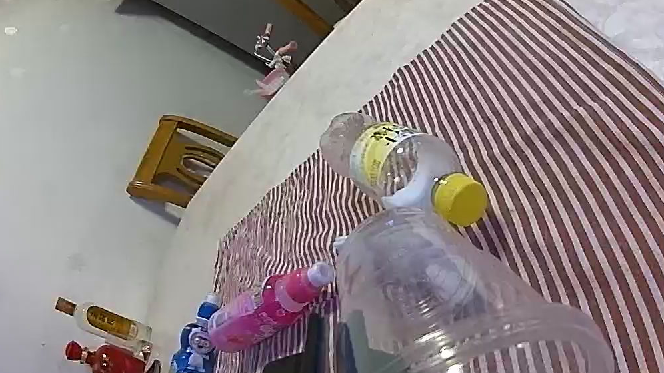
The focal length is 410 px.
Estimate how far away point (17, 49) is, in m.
1.12
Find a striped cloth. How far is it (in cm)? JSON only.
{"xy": [619, 211], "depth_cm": 18.2}
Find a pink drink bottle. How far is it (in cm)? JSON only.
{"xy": [263, 310], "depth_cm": 37.7}
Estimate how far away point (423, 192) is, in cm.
27.1
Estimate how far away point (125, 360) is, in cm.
82.6
